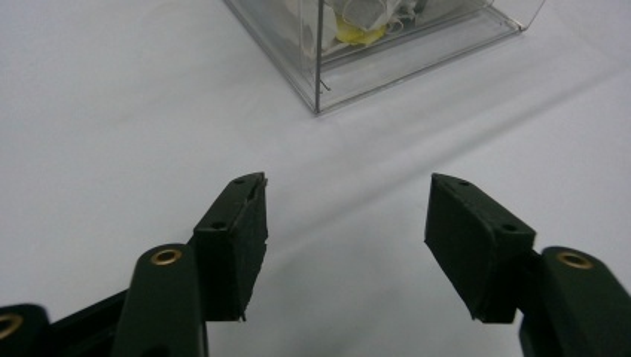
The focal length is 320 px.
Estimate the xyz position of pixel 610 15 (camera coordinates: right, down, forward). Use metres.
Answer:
(0.203, -0.112, 0.221)

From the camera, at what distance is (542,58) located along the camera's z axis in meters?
0.194

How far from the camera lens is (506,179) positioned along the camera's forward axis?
14.6cm

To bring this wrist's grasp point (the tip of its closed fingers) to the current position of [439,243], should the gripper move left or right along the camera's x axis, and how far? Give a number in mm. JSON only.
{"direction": "right", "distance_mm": 25}

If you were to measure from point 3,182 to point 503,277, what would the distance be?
18.8cm

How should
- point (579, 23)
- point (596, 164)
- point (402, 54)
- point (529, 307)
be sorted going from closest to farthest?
1. point (529, 307)
2. point (596, 164)
3. point (402, 54)
4. point (579, 23)

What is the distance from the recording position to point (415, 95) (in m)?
0.173

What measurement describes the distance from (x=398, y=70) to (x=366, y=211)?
0.094 meters

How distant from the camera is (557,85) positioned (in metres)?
0.182

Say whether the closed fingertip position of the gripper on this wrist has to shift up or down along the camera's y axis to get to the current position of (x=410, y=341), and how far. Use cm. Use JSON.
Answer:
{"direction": "down", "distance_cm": 4.8}

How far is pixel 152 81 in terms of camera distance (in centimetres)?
17.3

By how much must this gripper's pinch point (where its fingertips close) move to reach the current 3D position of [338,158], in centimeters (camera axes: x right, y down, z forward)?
(0.1, -1.7, 3.6)

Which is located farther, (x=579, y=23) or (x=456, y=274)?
(x=579, y=23)

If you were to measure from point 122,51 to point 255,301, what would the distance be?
0.164 meters

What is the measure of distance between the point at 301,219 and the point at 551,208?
0.108 metres

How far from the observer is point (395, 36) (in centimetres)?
18.9

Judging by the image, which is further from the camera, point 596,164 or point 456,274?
point 596,164

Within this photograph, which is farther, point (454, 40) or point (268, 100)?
point (454, 40)

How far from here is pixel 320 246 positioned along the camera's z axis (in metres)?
0.126

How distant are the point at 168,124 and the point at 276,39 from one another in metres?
0.083

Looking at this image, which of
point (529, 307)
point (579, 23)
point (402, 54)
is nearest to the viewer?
point (529, 307)

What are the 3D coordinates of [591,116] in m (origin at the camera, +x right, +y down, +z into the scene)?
(0.145, -0.033, 0.169)

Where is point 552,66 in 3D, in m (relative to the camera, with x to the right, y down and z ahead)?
(0.141, -0.067, 0.191)

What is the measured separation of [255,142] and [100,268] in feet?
0.261

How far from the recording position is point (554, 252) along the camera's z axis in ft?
0.218

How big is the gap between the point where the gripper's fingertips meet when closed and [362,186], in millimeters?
30

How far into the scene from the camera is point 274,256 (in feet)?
0.405
